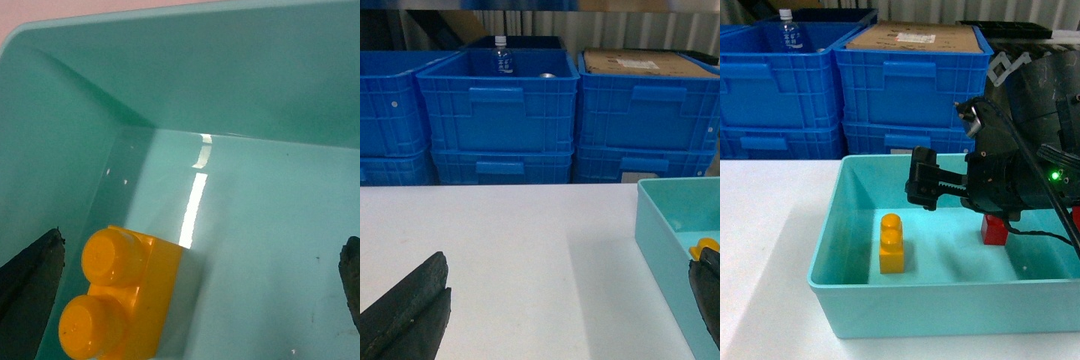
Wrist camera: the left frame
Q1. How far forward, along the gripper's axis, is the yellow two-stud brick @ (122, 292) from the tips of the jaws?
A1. about 1.3 in

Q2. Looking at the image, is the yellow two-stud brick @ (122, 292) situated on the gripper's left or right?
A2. left

